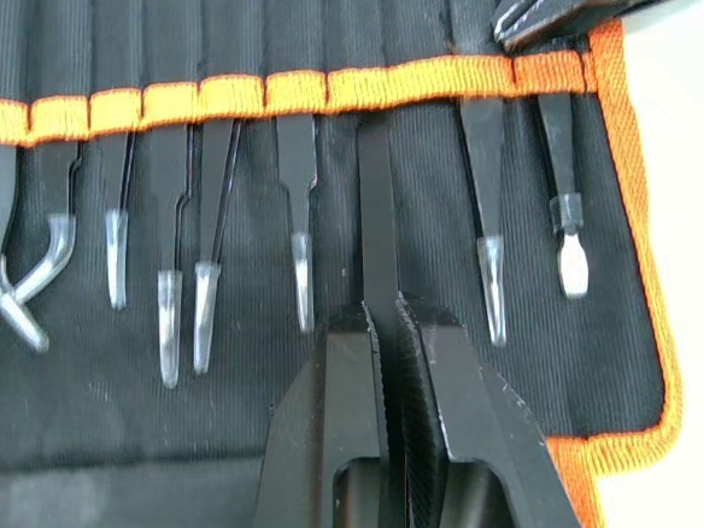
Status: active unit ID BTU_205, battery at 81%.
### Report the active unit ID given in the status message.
The active unit ID is BTU_205.

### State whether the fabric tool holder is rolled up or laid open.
Laid open

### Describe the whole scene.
A black fabric tool roll with orange trim lies open, holding a row of slim dark tools, most with clear covers on their tips. A dark gripper reaches in from the bottom of the view, with its jaws around one of the tools. A bright white area shows at the right.

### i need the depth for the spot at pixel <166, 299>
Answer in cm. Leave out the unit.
11.3

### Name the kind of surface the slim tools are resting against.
Black ribbed fabric

